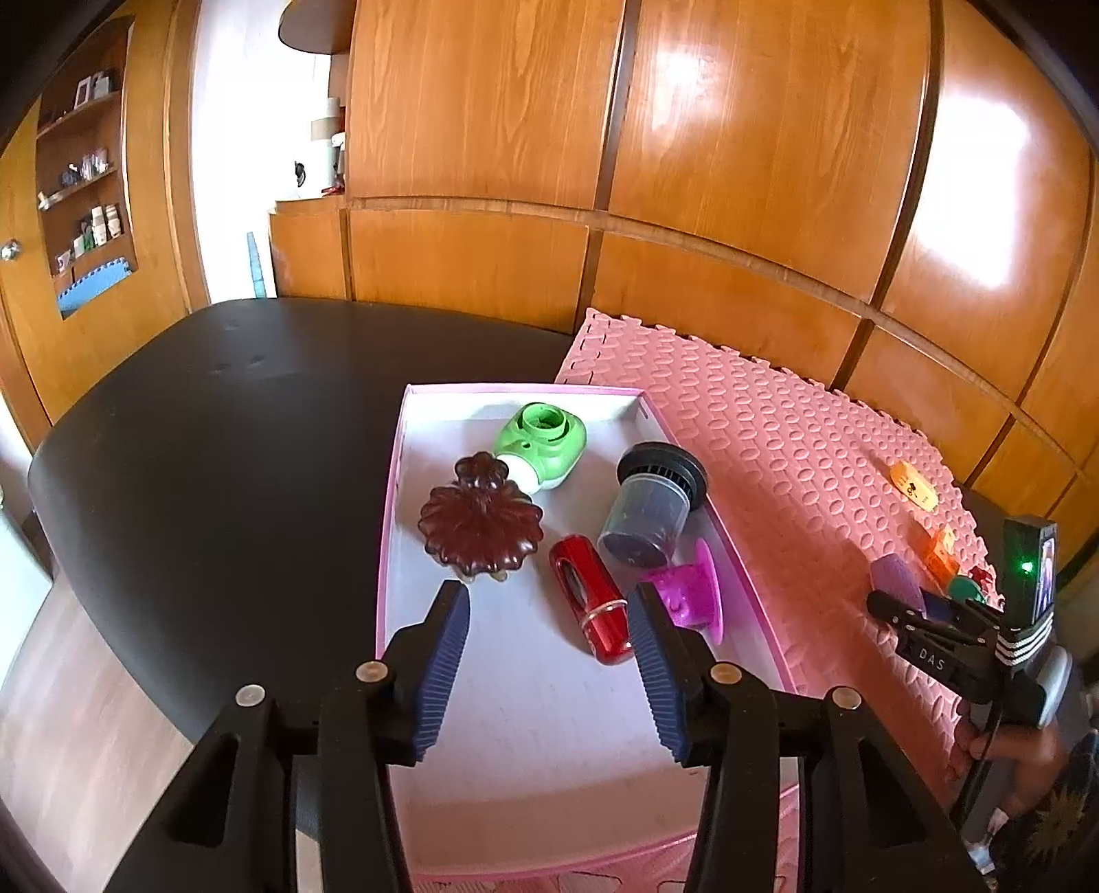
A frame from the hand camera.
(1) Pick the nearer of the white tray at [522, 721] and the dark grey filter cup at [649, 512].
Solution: Going with the white tray.
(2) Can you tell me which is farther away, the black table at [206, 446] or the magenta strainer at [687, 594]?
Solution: The black table is farther.
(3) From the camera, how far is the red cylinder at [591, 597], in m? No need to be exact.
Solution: I'd estimate 0.20 m.
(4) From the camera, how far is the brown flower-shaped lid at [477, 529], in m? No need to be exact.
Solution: Depth: 0.21 m.
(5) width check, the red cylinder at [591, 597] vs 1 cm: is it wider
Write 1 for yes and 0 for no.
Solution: 1
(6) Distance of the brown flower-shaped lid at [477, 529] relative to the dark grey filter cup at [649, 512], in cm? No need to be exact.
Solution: About 9 cm apart.
